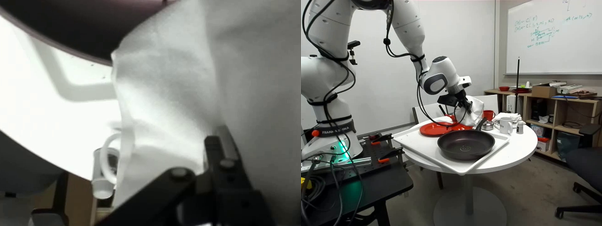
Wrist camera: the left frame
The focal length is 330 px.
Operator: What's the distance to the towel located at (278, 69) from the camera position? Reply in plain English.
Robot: From where the picture was taken, the towel located at (278, 69) is about 13.4 centimetres away.
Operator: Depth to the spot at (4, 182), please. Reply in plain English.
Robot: The z-distance from the camera to the spot at (4, 182) is 109.6 centimetres.
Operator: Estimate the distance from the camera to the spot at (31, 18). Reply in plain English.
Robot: The camera sees the spot at (31, 18) at a depth of 26.6 centimetres.
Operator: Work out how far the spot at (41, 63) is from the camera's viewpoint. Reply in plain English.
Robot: From where the picture was taken, the spot at (41, 63) is about 39.6 centimetres away.
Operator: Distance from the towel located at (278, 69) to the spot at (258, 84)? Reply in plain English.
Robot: The real-world distance between the spot at (258, 84) and the towel located at (278, 69) is approximately 1.0 centimetres.
